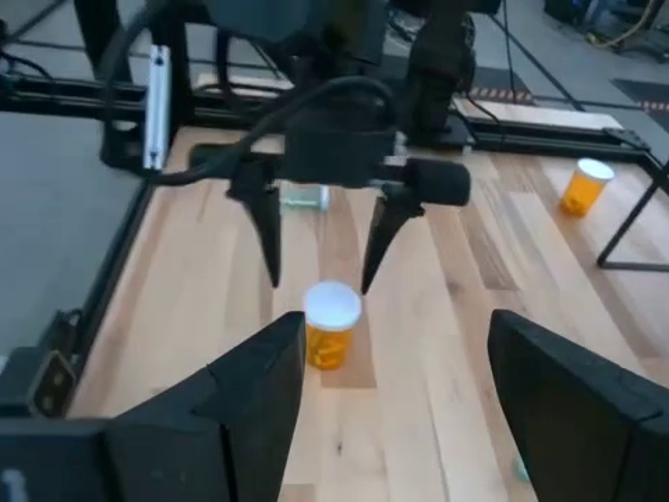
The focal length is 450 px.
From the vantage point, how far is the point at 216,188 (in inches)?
21.51

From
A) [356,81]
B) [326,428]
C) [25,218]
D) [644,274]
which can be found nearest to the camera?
[356,81]

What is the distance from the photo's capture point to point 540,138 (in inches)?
28.23

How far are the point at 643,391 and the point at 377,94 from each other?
0.226 m

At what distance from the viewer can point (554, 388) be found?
75 mm

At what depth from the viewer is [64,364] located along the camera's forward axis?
12.86 inches

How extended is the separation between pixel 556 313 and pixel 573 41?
4532mm

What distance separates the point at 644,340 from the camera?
0.441 meters

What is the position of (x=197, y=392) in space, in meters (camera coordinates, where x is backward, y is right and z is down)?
(-0.066, -0.020, 0.020)

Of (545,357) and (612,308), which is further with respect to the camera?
(612,308)

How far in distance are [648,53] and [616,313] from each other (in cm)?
480.8

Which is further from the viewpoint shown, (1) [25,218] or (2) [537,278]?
(1) [25,218]

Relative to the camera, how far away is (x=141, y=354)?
37.7cm

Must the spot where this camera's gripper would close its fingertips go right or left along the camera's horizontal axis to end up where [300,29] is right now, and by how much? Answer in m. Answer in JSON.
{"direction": "left", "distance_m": 0.032}

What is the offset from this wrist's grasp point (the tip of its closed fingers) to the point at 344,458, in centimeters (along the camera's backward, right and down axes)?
(-22.2, -0.8, 13.3)

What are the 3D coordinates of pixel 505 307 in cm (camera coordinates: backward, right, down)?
(-45.6, 17.7, 5.8)

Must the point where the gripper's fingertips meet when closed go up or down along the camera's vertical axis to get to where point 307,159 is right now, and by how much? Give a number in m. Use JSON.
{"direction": "up", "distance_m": 0.068}

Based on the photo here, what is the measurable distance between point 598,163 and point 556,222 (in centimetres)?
9.1

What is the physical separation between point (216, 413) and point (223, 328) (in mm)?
356

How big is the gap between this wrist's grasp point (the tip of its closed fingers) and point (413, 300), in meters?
0.349

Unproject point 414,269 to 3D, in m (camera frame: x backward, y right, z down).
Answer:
(-0.482, 0.087, 0.020)

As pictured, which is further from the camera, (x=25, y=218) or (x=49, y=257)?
(x=25, y=218)

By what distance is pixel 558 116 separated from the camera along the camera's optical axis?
2.628 ft

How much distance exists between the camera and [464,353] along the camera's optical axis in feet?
1.343

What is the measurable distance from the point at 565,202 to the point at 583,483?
1.977 ft

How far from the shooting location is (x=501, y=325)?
97 mm

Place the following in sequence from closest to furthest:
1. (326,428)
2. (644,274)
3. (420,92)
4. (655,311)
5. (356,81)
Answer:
(356,81) < (326,428) < (655,311) < (644,274) < (420,92)
